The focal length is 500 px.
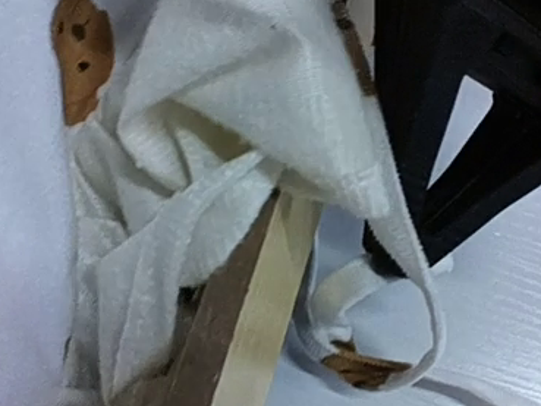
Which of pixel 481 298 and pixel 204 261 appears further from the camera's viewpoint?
pixel 481 298

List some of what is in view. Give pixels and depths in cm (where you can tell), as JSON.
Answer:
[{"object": "light plywood side rail", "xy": [251, 327], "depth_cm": 10.8}, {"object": "narrow loose cloth tie", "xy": [497, 405]}]

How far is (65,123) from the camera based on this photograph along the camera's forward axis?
0.401 feet

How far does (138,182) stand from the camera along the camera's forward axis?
11.4 cm

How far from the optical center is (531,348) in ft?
0.579

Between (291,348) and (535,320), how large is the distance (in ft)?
0.334

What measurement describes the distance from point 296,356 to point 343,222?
60mm

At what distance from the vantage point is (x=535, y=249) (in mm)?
194

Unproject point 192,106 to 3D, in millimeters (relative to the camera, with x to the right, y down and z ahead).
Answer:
(-16, -20, 102)

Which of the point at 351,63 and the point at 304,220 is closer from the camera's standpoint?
the point at 351,63

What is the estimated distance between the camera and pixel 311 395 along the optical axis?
0.184 metres

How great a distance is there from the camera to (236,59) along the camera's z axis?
9.6 cm

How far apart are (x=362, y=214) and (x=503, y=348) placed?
11.8 cm

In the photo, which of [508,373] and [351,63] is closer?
[351,63]

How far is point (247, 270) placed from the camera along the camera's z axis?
105 millimetres

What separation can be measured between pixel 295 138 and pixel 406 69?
0.038 m

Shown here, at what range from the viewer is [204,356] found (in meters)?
0.098

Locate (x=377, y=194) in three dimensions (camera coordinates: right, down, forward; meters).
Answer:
(0.023, -0.002, 0.103)
